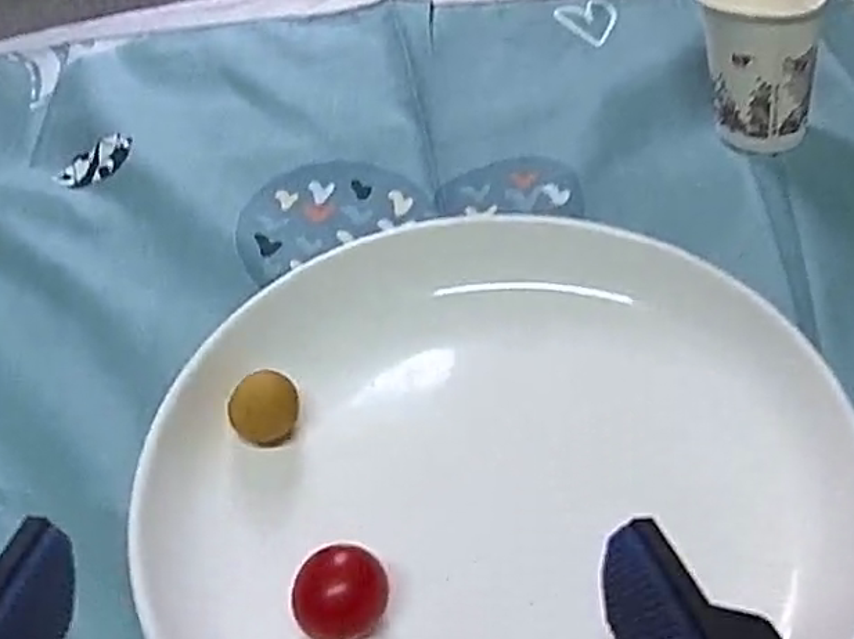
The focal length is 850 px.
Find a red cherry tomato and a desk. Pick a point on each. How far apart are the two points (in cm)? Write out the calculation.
Red cherry tomato: at (339, 595), depth ~ 24.9 cm
Desk: at (198, 201), depth ~ 42.8 cm
Difference in the image plane ~ 15.7 cm
Depth difference = 42.8 - 24.9 = 17.9 cm
Straight-line distance = sqrt(difference in the image plane**2 + depth difference**2) = sqrt(15.7**2 + 17.9**2) = 23.8 cm
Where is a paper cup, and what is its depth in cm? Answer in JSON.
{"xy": [761, 58], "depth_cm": 37.7}
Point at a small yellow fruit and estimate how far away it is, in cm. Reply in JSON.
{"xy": [263, 408], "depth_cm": 31.1}
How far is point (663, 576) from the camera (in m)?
0.097
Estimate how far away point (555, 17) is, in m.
0.517
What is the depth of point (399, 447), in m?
0.315
